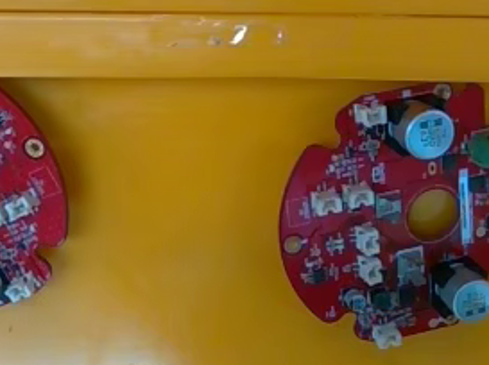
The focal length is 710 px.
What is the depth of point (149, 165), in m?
0.239
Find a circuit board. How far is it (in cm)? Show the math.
Pixel: (343, 229)
Endpoints: (288, 279), (480, 167)
Apparent span = √((480 − 288)² + (279 − 167)²) = 222 px
Actual span ≈ 7.5 cm
Depth = focal length × actual span / apparent span = 710 × 7.5 / 222 = 24.0 cm
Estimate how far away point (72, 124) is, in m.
0.234
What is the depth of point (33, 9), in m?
0.159
